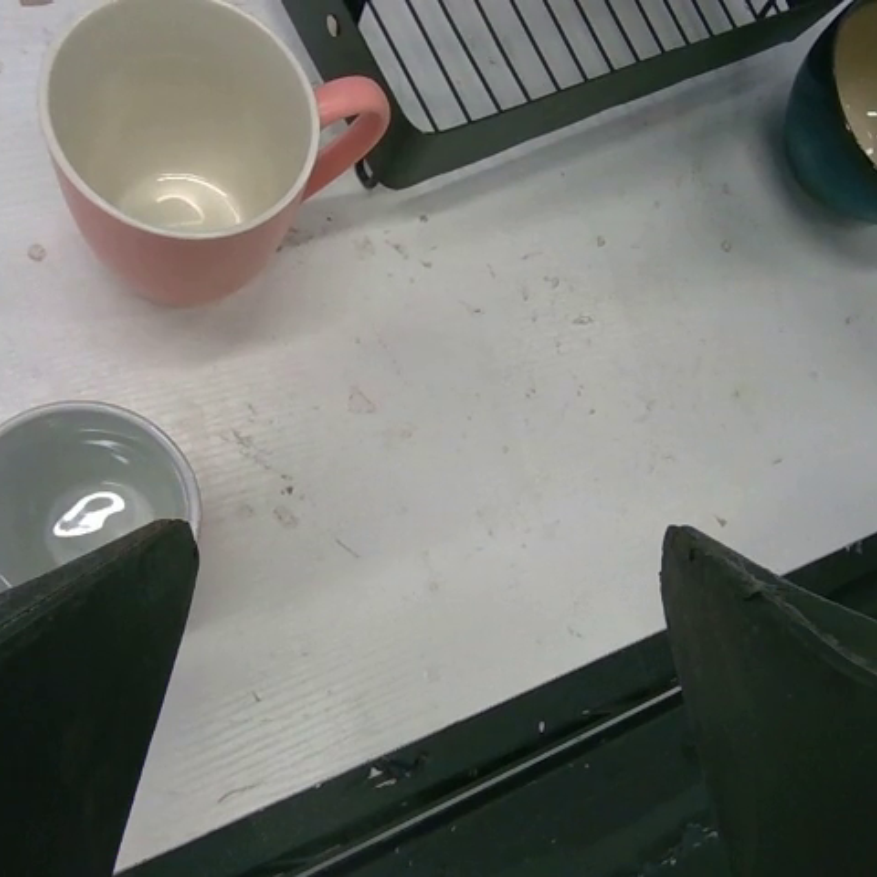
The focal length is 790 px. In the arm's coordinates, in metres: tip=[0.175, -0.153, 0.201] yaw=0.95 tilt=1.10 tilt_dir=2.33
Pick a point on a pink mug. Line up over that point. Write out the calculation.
Pink mug: at (185, 110)
Going straight down, the gripper lands at: (280, 564)
Gap right in the picture ≈ -0.051 m
Gap up in the picture ≈ 0.162 m
Picture right, in the arm's axes = (cos(yaw), sin(yaw)) = (cos(0.95), sin(0.95)) = (0.582, 0.813)
Picture up, in the arm's axes = (-sin(yaw), cos(yaw)) = (-0.813, 0.582)
Move = gap right × picture right + gap up × picture up = -0.051 × (0.582, 0.813) + 0.162 × (-0.813, 0.582) = (-0.161, 0.053) m
New position = tip + move = (0.175, -0.153) + (-0.161, 0.053) = (0.014, -0.100) m
Distance to move = √((-0.161)² + 0.053²) = 0.169 m
Lined up already (within 0.02 m)? 0.169 ≥ 0.02, so no
